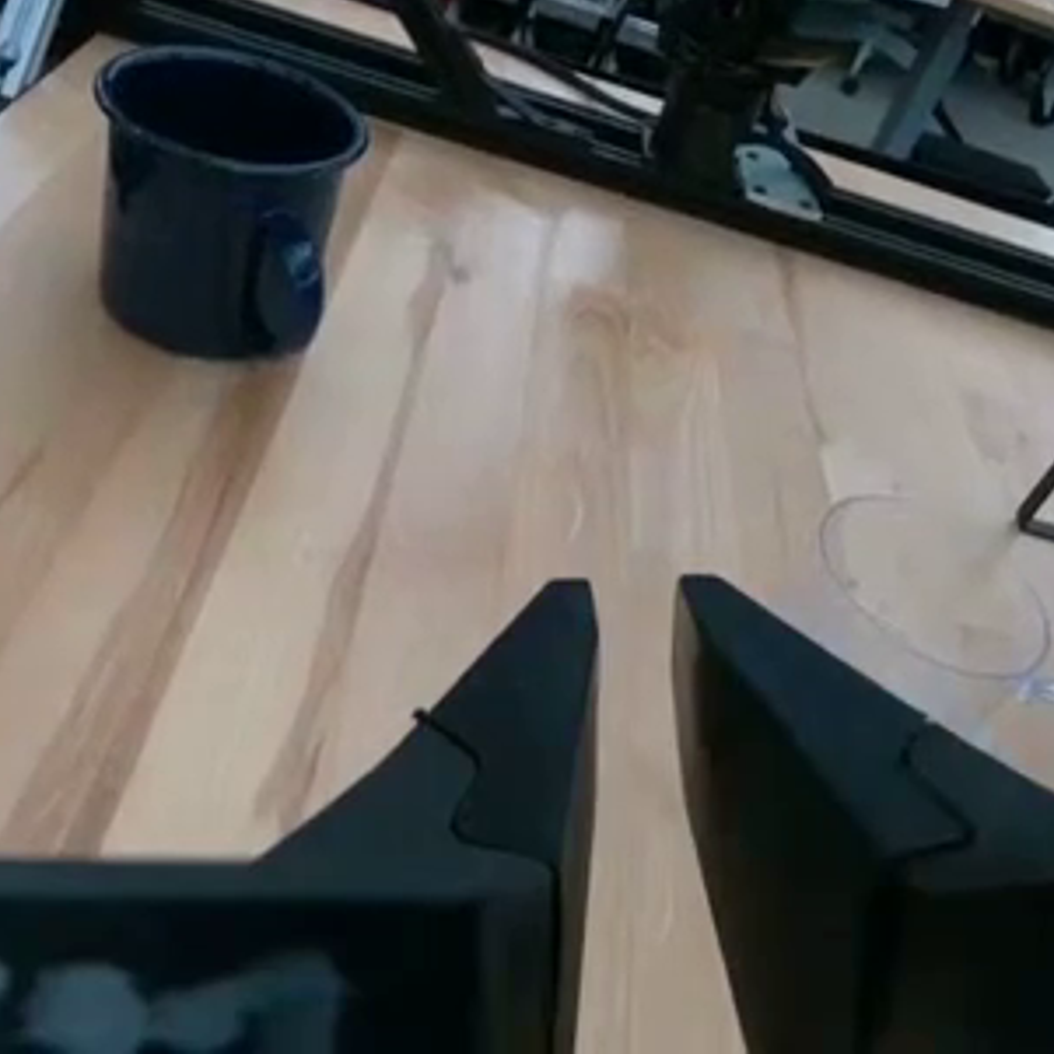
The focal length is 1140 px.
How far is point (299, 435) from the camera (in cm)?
42.5
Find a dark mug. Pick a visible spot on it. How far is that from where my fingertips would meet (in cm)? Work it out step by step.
Where the fingertips would meet: at (628, 621), depth: about 10.9 cm
Dark mug: at (183, 110), depth: about 45.1 cm
Forward = object depth - fingertip depth = 45.1 - 10.9 = 34.2 cm
Right of the fingertips: about -14.4 cm
Down from the fingertips: about -14.6 cm
Total distance = sqrt(forward^2 + right^2 + down^2) = sqrt(34.2^2 + (-14.4)^2 + (-14.6)^2) = 39.9 cm
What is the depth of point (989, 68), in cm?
391.7
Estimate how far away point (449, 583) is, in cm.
38.8
